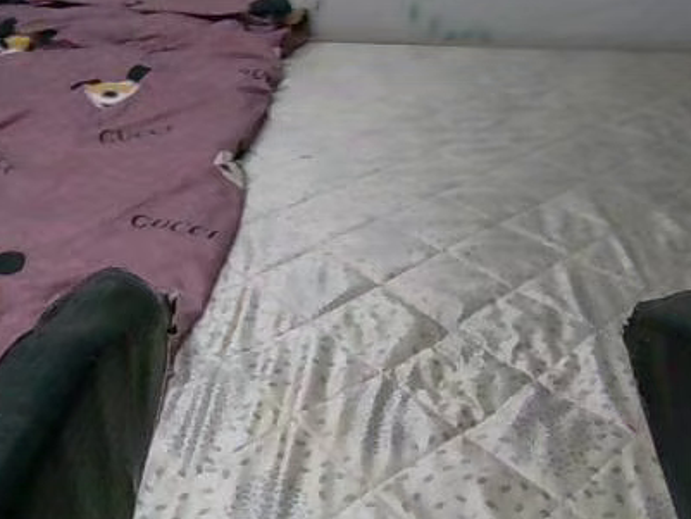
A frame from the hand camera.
Give me the range from the camera to the spot at (388,431).
Roughly 57.4 cm
distance from camera to the spot at (33,171)?
Roughly 90.1 cm
Is distance camera to the spot at (638,323) smaller than 4.9 cm?
No
Tell me if the spot at (157,26) is beyond 60 cm from the camera.
Yes
Hey, which is nearer the camera, the spot at (280,156) or the spot at (643,383)?
The spot at (643,383)
